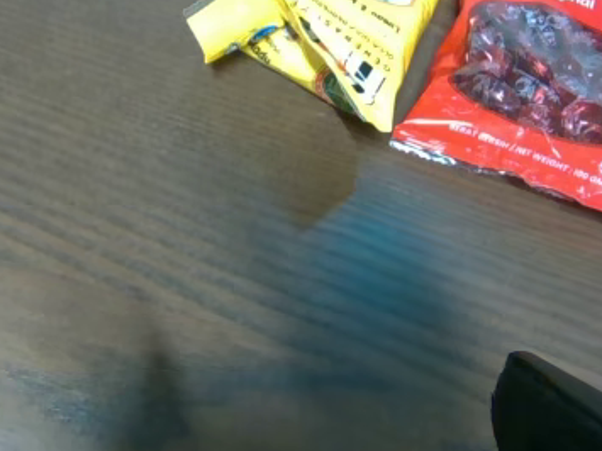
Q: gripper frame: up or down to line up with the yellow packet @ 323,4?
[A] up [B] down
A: A
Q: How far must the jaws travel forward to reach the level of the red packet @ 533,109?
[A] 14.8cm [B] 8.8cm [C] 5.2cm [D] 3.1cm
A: A
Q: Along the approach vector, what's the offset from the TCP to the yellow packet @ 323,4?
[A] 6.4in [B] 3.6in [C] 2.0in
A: A
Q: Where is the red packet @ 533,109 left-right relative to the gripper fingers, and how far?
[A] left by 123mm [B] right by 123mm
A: B
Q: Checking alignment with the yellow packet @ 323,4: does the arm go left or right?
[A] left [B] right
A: B
